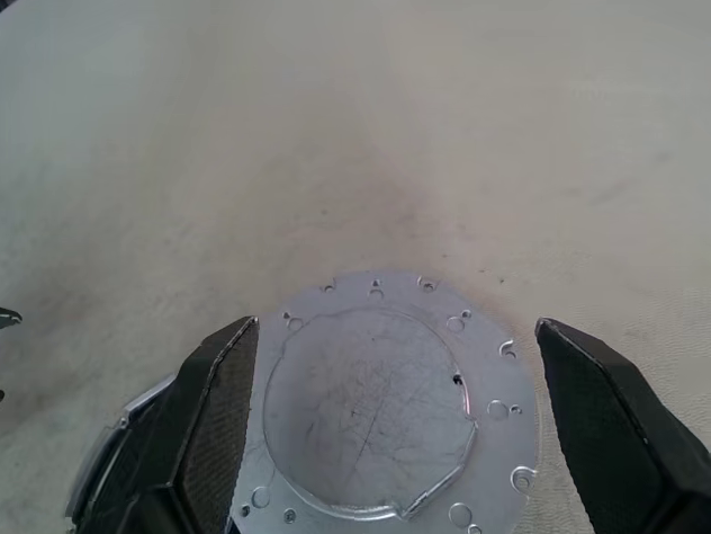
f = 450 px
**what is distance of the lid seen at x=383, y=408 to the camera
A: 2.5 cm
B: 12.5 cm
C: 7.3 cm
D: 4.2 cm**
B

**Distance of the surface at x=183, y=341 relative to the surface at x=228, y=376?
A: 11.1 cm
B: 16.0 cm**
A

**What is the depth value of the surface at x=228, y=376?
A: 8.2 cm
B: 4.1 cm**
A

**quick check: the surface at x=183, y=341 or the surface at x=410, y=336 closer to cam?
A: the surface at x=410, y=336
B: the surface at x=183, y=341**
A

